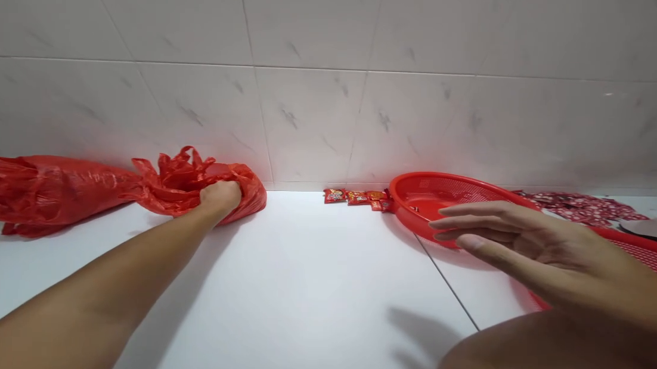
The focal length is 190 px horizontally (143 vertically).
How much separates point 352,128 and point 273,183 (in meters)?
0.343

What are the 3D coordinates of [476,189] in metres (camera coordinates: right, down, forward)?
(0.495, 0.024, 0.653)

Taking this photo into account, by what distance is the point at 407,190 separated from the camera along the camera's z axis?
65.3 centimetres

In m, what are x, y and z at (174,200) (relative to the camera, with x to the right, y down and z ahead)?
(-0.333, 0.048, 0.392)

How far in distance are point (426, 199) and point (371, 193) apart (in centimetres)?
19.4

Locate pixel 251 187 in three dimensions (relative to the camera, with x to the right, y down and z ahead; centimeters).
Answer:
(-18.6, 1.0, 44.6)

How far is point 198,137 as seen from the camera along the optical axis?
1.678 feet

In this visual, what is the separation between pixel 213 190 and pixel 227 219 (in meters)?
0.111

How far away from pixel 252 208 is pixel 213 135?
11.36 inches

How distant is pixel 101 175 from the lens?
0.496 metres

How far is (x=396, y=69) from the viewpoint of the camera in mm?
433

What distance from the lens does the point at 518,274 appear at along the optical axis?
0.137m

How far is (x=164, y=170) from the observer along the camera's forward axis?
1.319ft

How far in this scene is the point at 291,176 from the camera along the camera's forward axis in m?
0.621

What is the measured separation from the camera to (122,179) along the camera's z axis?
528mm

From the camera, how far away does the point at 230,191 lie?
41.1 cm
